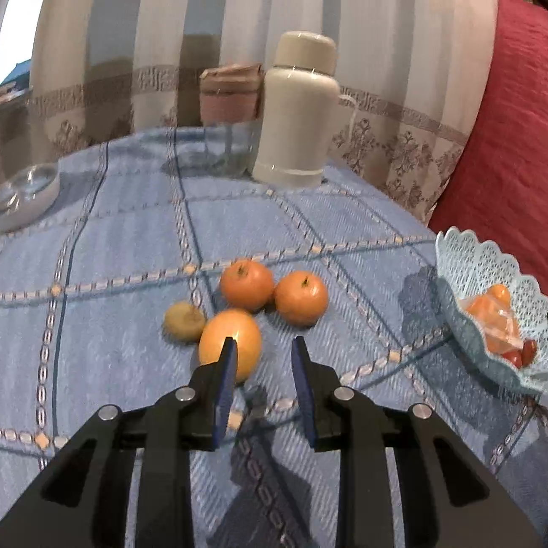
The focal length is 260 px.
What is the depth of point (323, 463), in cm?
11.6
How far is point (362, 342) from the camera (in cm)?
18.2
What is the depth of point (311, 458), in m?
0.12
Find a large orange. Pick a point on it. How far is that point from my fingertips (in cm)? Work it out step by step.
Where the fingertips would meet: at (263, 345), depth ≈ 13.1 cm
Large orange: at (246, 282), depth ≈ 17.7 cm
Forward = object depth − fingertip depth = 17.7 − 13.1 = 4.6 cm
Right of the fingertips ≈ -1.1 cm
Down from the fingertips ≈ -3.1 cm
Distance = √(forward² + right² + down²) = √(4.6² + (-1.1)² + (-3.1)²) = 5.7 cm
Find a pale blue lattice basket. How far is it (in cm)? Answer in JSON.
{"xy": [469, 265], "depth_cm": 24.6}
